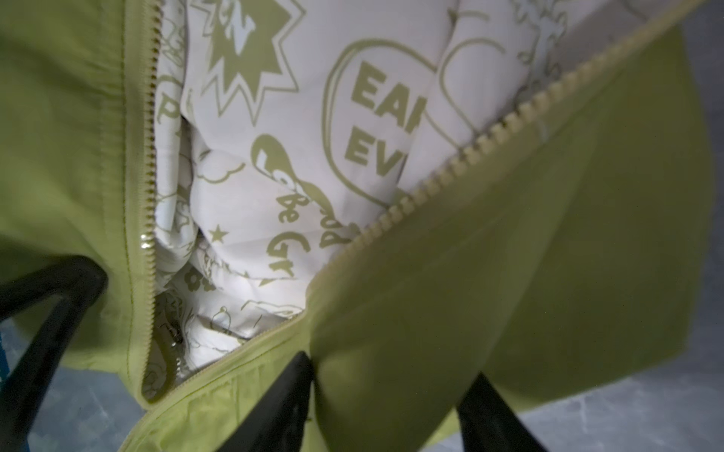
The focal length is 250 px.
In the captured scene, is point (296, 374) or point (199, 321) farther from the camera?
point (199, 321)

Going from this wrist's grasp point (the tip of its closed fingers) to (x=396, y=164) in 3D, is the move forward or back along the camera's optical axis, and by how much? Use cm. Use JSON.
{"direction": "back", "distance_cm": 2.2}

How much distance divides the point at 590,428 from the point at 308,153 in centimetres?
15.0

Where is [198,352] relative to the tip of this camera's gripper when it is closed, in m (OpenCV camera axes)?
(-0.109, 0.027, 0.061)

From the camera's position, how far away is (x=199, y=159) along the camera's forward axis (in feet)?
0.328

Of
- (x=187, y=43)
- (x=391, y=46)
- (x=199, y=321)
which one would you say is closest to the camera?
(x=391, y=46)

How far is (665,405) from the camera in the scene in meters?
0.095

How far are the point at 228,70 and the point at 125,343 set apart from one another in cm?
13.9

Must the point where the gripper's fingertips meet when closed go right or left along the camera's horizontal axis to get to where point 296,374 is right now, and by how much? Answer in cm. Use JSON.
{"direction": "left", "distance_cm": 2.3}

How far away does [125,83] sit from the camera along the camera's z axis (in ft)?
0.315

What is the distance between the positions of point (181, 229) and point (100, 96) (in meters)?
0.054

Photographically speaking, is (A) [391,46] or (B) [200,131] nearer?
(A) [391,46]

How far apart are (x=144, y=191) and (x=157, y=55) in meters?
0.052

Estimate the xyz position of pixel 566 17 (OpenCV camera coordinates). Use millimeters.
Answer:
(50, -50, 67)

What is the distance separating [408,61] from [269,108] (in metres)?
0.043

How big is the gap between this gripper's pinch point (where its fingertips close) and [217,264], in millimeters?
87

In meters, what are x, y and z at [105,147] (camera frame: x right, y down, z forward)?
(-0.108, -0.026, 0.101)

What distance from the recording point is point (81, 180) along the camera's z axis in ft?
0.337

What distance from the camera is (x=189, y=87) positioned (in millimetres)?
91

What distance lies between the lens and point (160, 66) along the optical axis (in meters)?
0.094

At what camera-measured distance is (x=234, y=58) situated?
77 millimetres

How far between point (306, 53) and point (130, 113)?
0.085 meters

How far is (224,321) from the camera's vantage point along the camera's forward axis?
0.139 m

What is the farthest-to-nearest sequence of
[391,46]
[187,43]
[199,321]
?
[199,321], [187,43], [391,46]

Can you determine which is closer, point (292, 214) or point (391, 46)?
point (391, 46)

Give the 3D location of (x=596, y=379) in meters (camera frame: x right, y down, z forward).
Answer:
(0.079, 0.055, 0.091)

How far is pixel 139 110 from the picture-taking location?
10.2cm
